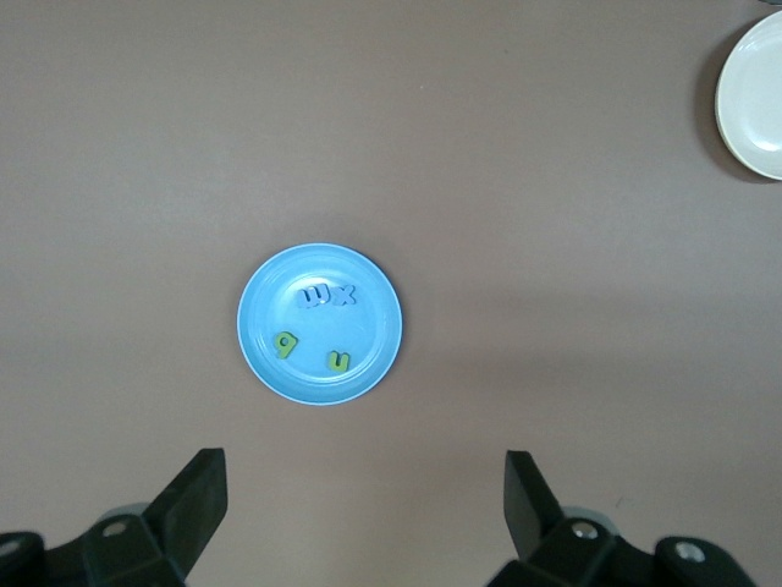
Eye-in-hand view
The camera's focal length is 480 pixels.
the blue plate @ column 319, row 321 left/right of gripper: left
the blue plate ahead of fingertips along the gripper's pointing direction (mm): 431
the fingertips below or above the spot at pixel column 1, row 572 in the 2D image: above
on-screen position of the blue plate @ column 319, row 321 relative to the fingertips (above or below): above
